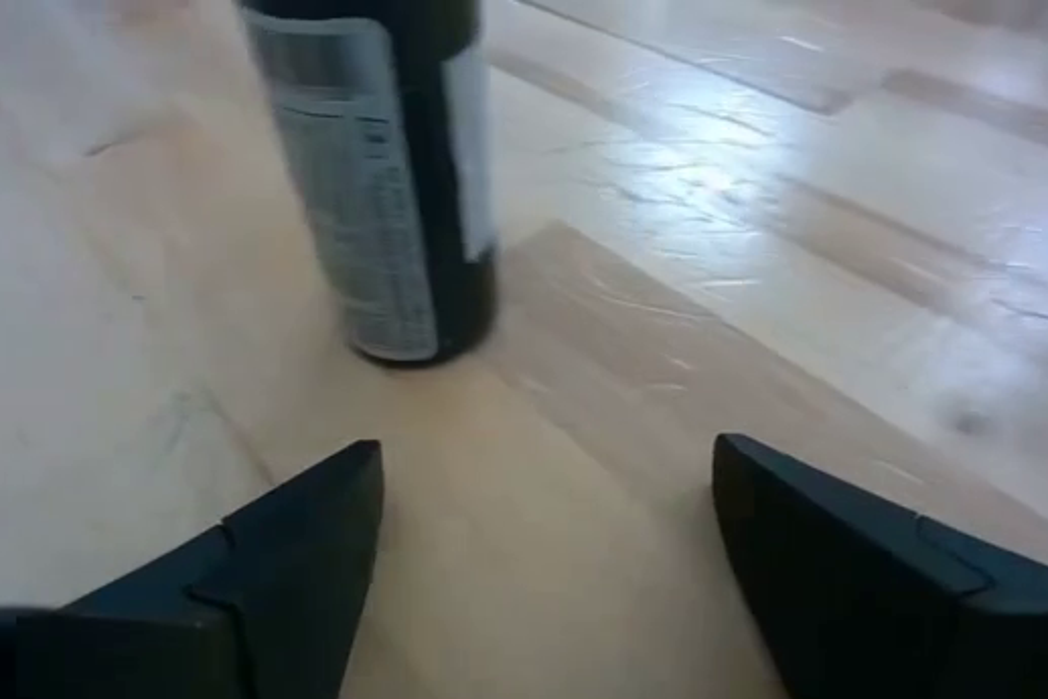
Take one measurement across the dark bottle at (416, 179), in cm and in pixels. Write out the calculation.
True size: about 3.1 cm
Endpoints: (294, 186), (490, 176)
Size in pixels = sqrt((490 - 294)^2 + (186 - 176)^2) = 196 px
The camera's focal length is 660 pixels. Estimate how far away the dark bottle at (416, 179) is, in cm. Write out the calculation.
Depth = focal length * true size / size in pixels = 660 * 3.1 / 196 = 10.4 cm
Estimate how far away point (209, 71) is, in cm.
21.3
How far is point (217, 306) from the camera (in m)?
0.141
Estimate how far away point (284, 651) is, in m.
0.067
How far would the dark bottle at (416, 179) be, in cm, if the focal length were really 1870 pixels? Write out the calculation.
Depth = focal length * true size / size in pixels = 1870 * 3.1 / 196 = 29.6 cm
